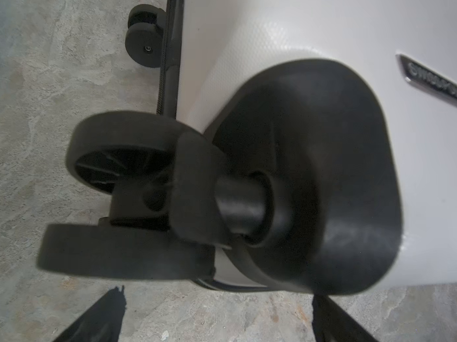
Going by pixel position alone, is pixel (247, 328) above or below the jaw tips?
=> below
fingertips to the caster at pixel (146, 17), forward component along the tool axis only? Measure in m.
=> 0.270 metres
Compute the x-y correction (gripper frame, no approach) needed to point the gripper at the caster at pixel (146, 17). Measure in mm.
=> 84 millimetres left and 127 millimetres up
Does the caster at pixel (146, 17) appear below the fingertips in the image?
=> no
